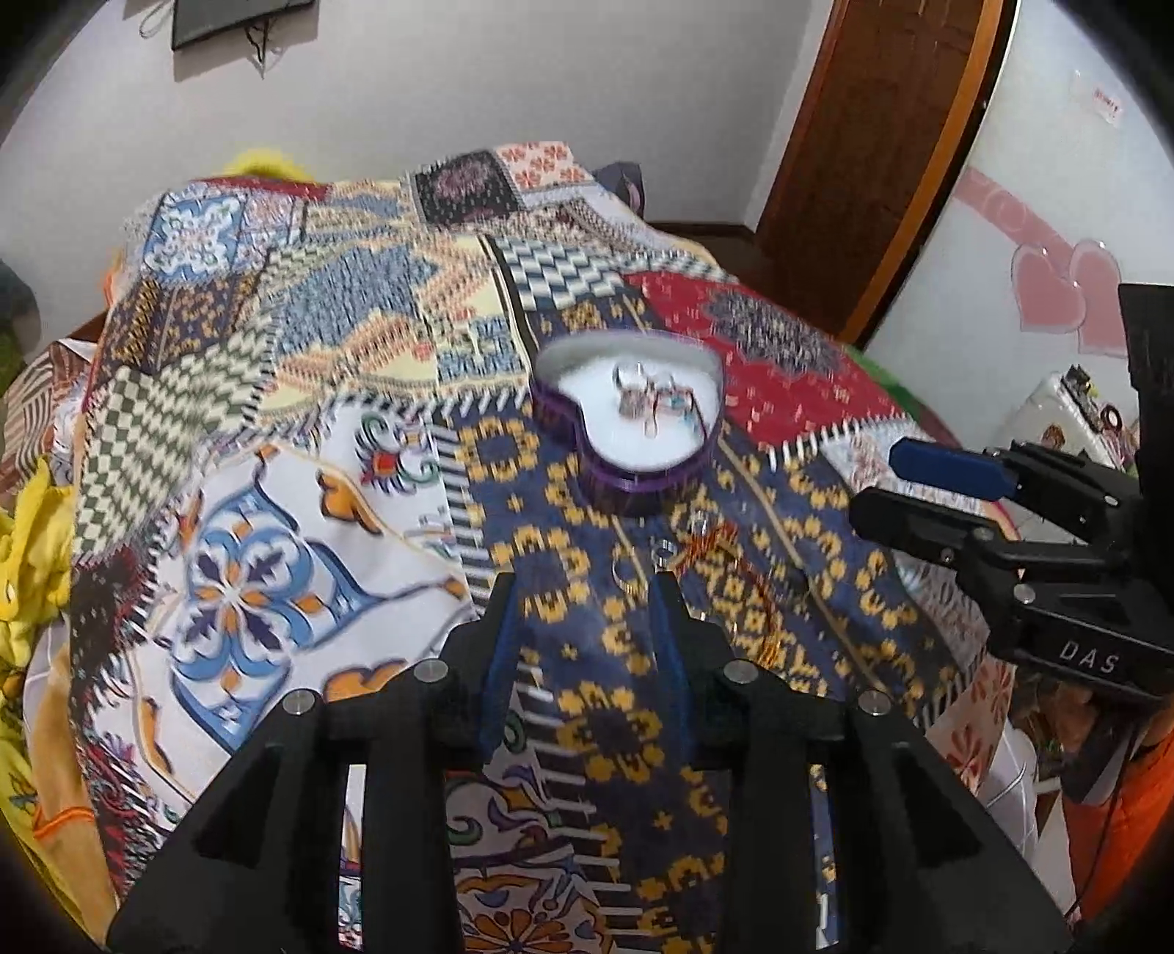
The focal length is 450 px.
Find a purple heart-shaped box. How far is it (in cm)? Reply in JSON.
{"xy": [625, 488], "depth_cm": 18.8}
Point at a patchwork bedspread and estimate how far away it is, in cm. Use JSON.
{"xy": [315, 468], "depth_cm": 17.5}
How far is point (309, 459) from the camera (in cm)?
17.9
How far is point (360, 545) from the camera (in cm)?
16.5
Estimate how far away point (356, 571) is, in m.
0.158
